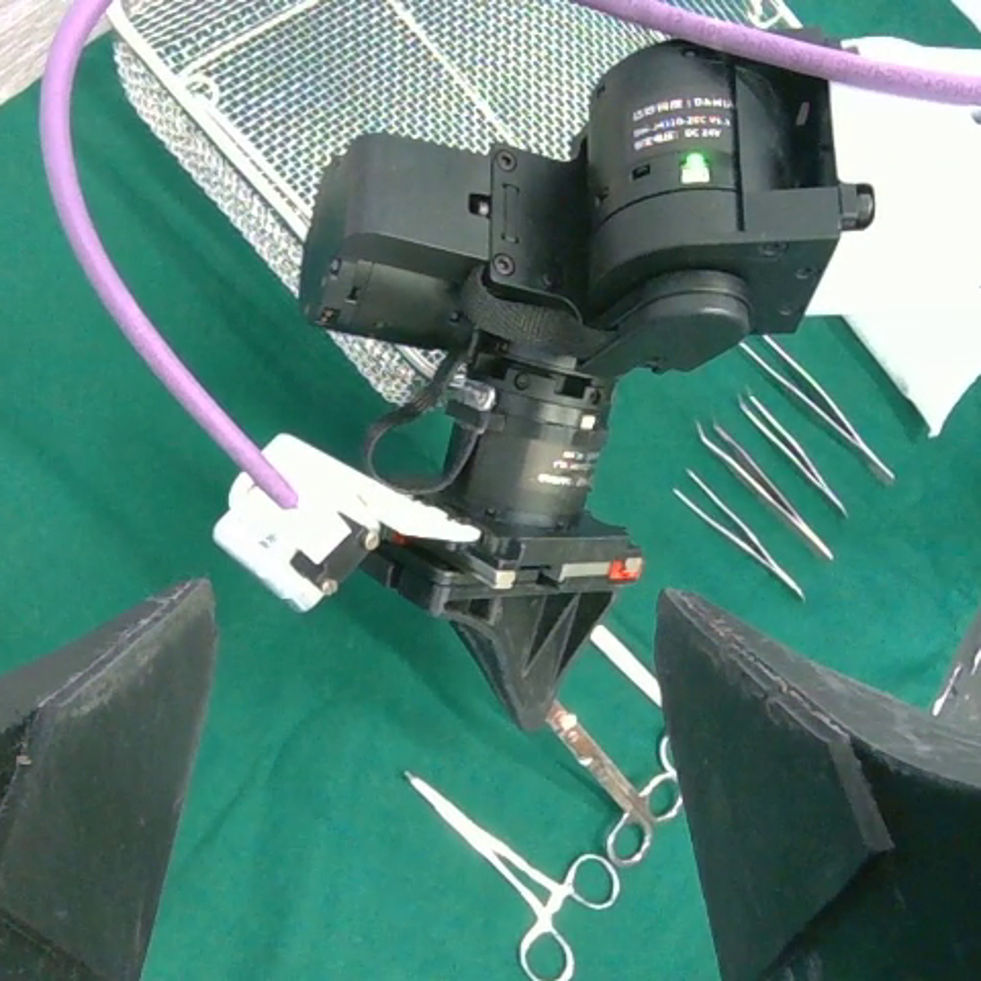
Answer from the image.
Check the distance from my fingertips to the scissors at (507, 863).
a. 0.139 meters b. 0.211 meters c. 0.320 meters
Answer: c. 0.320 meters
